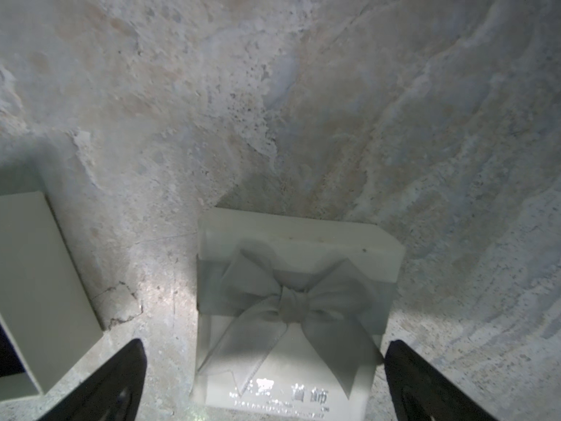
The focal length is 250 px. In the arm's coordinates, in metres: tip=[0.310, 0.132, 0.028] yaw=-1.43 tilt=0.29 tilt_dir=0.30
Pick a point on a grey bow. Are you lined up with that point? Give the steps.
Grey bow: pixel (267, 312)
Spot straight below the gripper: (263, 355)
Offset right in the picture ≈ 0.002 m
Offset up in the picture ≈ 0.020 m
Picture right, in the arm's axes = (cos(yaw), sin(yaw)) = (cos(-1.43), sin(-1.43)) = (0.140, -0.990)
Picture up, in the arm's axes = (-sin(yaw), cos(yaw)) = (0.990, 0.140)
Move = offset right × picture right + offset up × picture up = 0.002 × (0.140, -0.990) + 0.020 × (0.990, 0.140) = (0.020, 0.001) m
Goal = tip + move = (0.310, 0.132) + (0.020, 0.001) = (0.330, 0.133) m
Length of the move = √(0.020² + 0.001²) = 0.02002 m
Lined up (within 0.02 m)? 0.02002 ≥ 0.02, so no
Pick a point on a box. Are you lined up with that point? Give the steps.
Box: pixel (12, 255)
Spot straight below the gripper: (263, 355)
Offset right in the picture ≈ -0.100 m
Offset up in the picture ≈ 0.034 m
Picture right, in the arm's axes = (cos(yaw), sin(yaw)) = (cos(-1.43), sin(-1.43)) = (0.140, -0.990)
Picture up, in the arm's axes = (-sin(yaw), cos(yaw)) = (0.990, 0.140)
Move = offset right × picture right + offset up × picture up = -0.100 × (0.140, -0.990) + 0.034 × (0.990, 0.140) = (0.020, 0.104) m
Goal = tip + move = (0.310, 0.132) + (0.020, 0.104) = (0.330, 0.236) m
Length of the move = √(0.020² + 0.104²) = 0.106 m
Lined up (within 0.02 m)? 0.106 ≥ 0.02, so no
